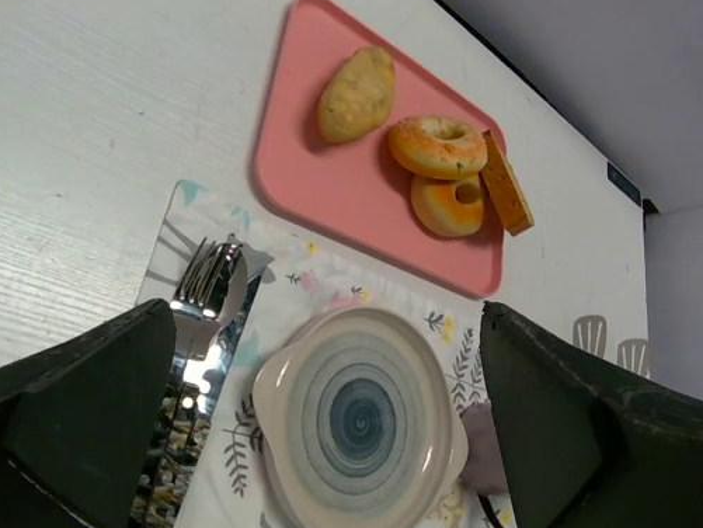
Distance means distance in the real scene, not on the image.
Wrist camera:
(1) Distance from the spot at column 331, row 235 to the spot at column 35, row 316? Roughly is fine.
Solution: Around 24 centimetres.
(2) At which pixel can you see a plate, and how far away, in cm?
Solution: column 355, row 423, 44 centimetres
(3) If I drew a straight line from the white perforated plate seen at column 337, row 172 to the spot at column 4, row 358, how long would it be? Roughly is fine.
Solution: I'd need a view that shows the white perforated plate, and this one doesn't.
